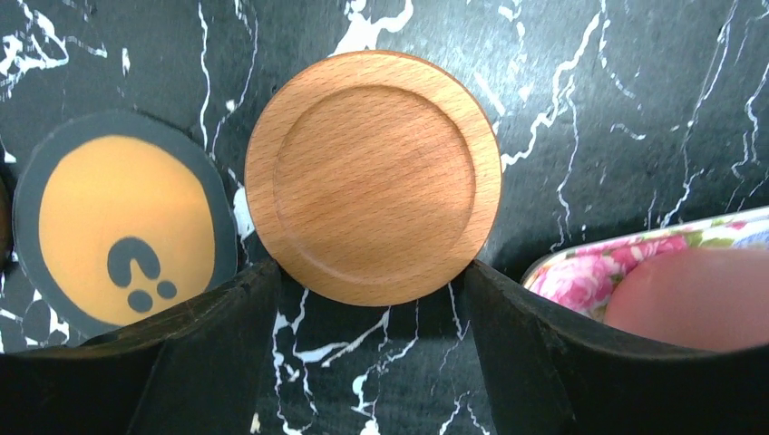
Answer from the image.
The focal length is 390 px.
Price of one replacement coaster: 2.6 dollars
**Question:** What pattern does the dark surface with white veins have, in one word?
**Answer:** Marble

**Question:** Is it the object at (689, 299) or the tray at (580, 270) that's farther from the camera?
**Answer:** the tray

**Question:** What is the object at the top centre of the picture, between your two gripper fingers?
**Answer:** A round wooden coaster

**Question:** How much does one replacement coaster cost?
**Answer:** One replacement coaster costs 2.6 dollars.

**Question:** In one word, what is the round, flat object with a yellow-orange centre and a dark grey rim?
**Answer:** Coaster

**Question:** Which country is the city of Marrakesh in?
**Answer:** Marrakesh is in Morocco.

